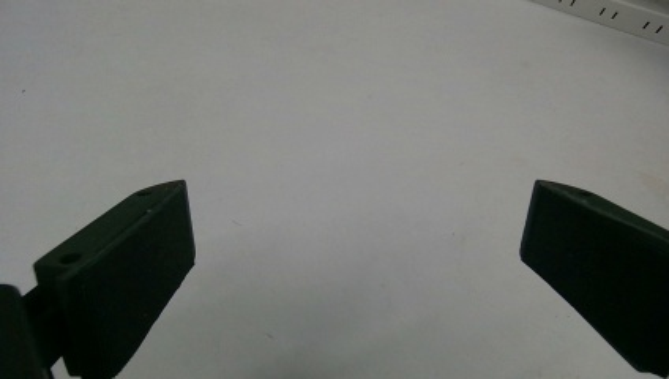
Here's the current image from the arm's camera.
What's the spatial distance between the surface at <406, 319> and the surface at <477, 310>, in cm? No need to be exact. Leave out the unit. 3
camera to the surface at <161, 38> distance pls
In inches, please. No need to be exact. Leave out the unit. 10
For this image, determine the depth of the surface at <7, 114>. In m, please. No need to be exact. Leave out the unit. 0.19
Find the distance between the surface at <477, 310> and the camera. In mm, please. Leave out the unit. 150
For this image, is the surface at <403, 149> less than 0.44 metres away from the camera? Yep
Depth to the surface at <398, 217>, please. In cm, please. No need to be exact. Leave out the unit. 18
